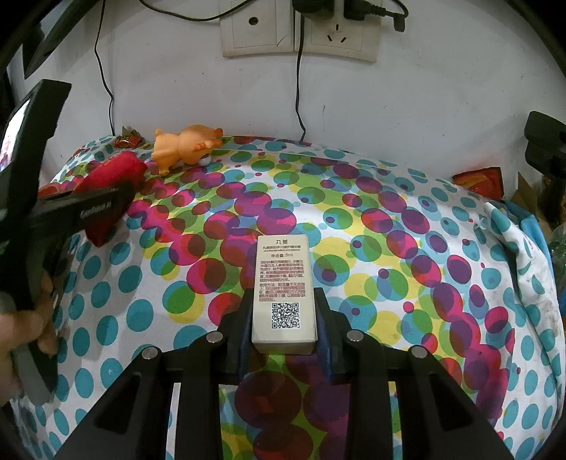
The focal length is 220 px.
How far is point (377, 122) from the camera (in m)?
0.20
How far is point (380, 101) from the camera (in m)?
0.18
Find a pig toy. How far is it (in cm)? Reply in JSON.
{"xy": [187, 143], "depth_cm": 19.7}
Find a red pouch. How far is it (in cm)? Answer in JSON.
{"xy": [113, 176], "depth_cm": 15.5}
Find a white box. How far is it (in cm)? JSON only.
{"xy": [283, 283], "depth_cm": 10.5}
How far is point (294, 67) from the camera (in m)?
0.18
